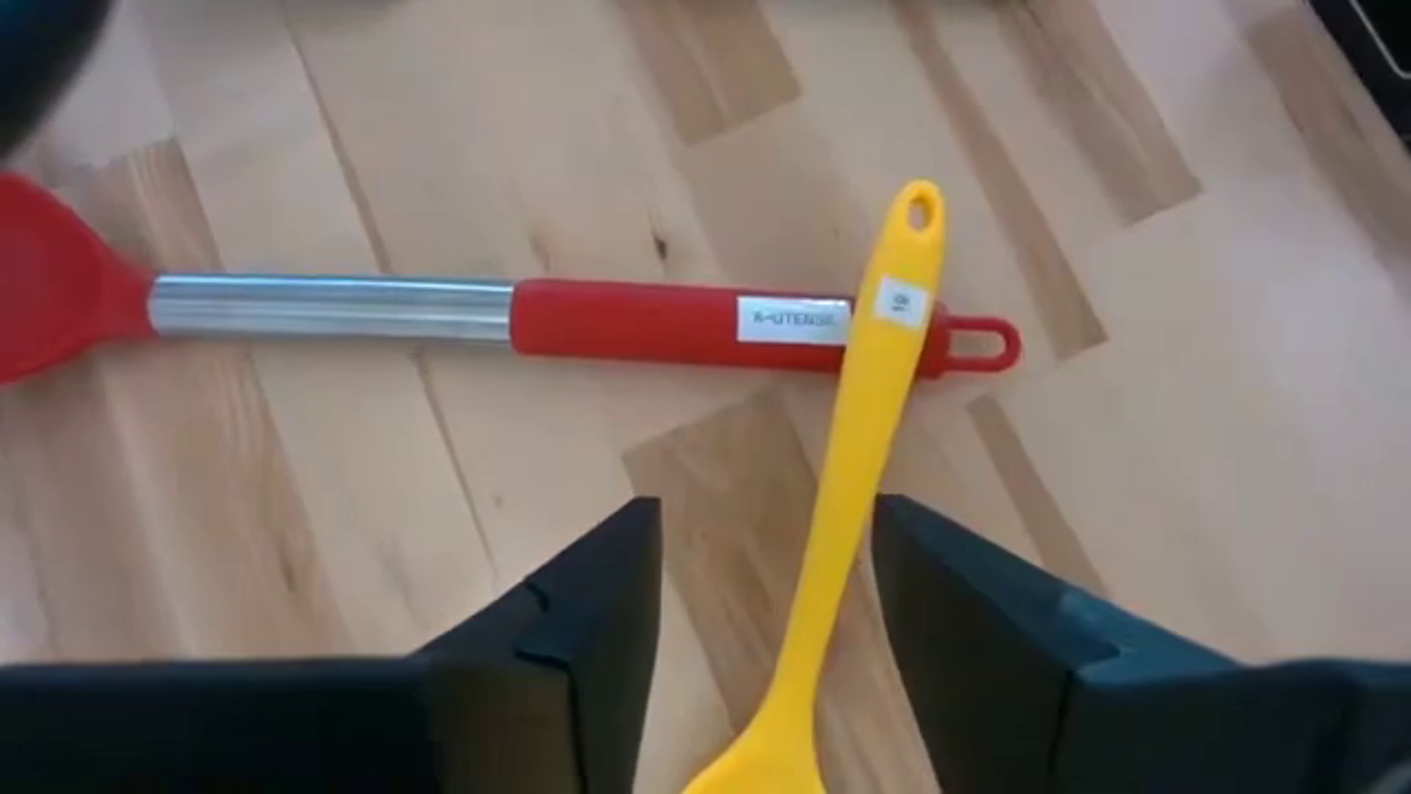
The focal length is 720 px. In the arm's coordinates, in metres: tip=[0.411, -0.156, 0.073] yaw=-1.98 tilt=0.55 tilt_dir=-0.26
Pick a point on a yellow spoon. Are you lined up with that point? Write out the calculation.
Yellow spoon: pixel (843, 473)
Going straight down, the gripper lands at: (777, 536)
Error right in the picture ≈ 0.016 m
Error up in the picture ≈ 0.014 m
Picture right, in the arm's axes = (cos(yaw), sin(yaw)) = (cos(-1.98), sin(-1.98)) = (-0.398, -0.917)
Picture up, in the arm's axes = (-sin(yaw), cos(yaw)) = (0.917, -0.398)
Move = error right × picture right + error up × picture up = 0.016 × (-0.398, -0.917) + 0.014 × (0.917, -0.398) = (0.006, -0.020) m
New position = tip + move = (0.411, -0.156) + (0.006, -0.020) = (0.417, -0.176) m
Distance to move = √(0.006² + (-0.020)²) = 0.021 m
Lined up (within 0.02 m)? 0.021 ≥ 0.02, so no
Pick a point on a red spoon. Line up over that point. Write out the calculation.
Red spoon: pixel (664, 314)
Going straight down, the gripper lands at: (777, 536)
Error right in the picture ≈ -0.027 m
Error up in the picture ≈ 0.056 m
Picture right, in the arm's axes = (cos(yaw), sin(yaw)) = (cos(-1.98), sin(-1.98)) = (-0.398, -0.917)
Picture up, in the arm's axes = (-sin(yaw), cos(yaw)) = (0.917, -0.398)
Move = error right × picture right + error up × picture up = -0.027 × (-0.398, -0.917) + 0.056 × (0.917, -0.398) = (0.062, 0.002) m
New position = tip + move = (0.411, -0.156) + (0.062, 0.002) = (0.473, -0.154) m
Distance to move = √(0.062² + 0.002²) = 0.062 m
Lined up to begin with (within 0.02 m)? 0.062 ≥ 0.02, so no
